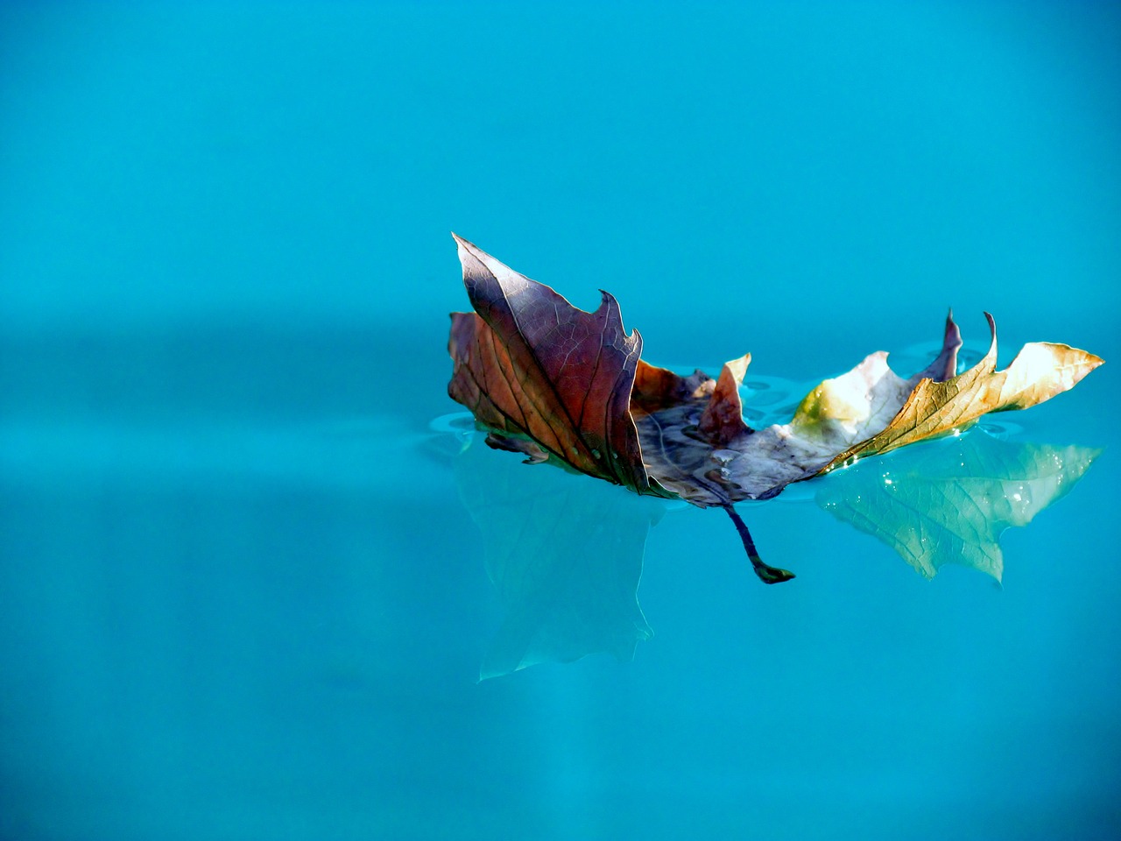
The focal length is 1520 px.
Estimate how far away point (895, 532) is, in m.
0.364
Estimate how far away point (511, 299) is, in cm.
33.3
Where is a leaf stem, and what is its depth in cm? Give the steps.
Position in the image: (753, 553)
Edge pixels: (723, 505), (778, 583)
Span in pixels = sqrt((778 - 723)^2 + (583 - 505)^2) = 95 px
Real span: about 2.0 cm
Depth = focal length * real span / span in pixels = 1520 * 2.0 / 95 = 32.0 cm
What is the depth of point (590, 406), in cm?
34.1
